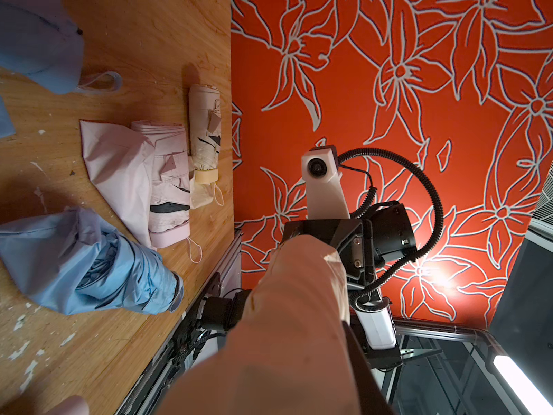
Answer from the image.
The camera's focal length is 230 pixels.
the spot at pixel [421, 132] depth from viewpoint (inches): 25.3
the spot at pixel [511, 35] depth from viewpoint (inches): 21.4
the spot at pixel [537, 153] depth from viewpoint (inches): 23.9
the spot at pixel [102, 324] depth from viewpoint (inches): 11.2
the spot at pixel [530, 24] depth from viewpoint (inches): 20.8
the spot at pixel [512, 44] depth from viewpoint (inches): 21.5
